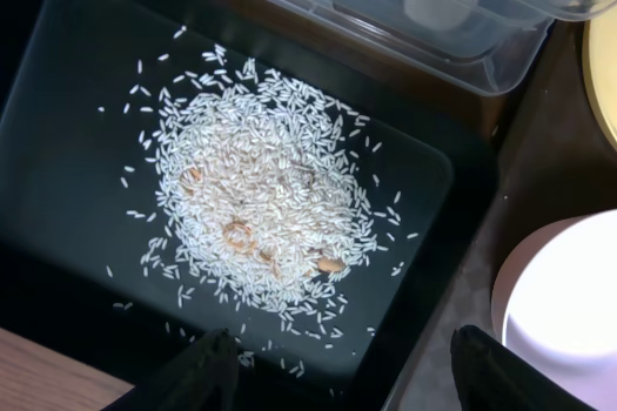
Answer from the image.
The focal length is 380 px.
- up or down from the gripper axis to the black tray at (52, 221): Down.
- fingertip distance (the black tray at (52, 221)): 21.1cm.
